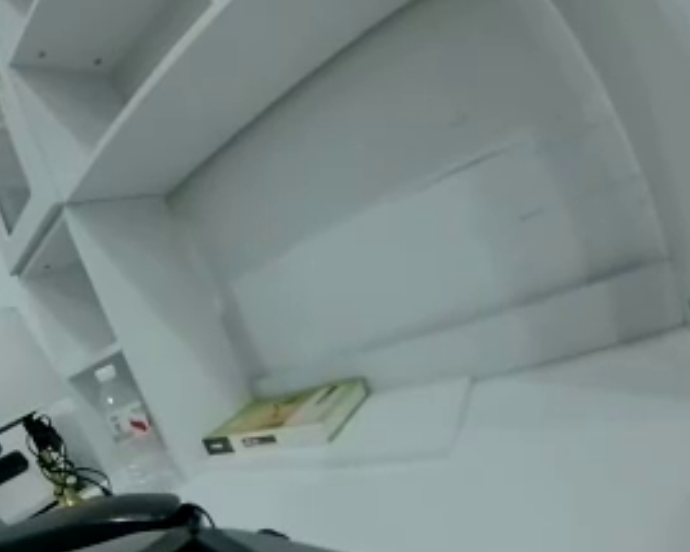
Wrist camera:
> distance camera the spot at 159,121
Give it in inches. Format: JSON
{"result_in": 18.1}
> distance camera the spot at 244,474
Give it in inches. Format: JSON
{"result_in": 19.1}
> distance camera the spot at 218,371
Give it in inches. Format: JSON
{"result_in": 25.8}
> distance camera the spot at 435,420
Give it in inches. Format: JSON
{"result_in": 18.1}
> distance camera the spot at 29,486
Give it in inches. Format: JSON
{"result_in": 30.5}
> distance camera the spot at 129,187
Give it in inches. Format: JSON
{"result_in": 22.9}
